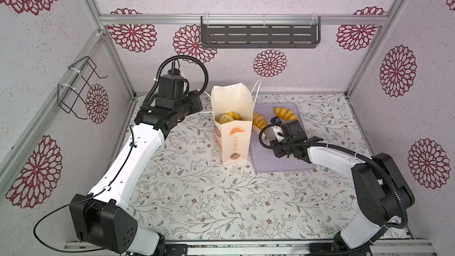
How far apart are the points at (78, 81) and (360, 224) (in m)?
0.974
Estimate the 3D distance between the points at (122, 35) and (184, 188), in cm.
71.5
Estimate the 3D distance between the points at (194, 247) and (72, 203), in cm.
50.3
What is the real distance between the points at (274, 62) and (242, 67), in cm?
16.0
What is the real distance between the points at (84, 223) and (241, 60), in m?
0.913
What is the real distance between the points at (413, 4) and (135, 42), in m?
1.132
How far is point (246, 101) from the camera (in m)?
0.897
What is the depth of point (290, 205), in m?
0.867
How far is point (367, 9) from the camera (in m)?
0.940
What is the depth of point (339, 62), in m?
1.144
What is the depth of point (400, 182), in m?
0.489
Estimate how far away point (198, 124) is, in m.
1.109
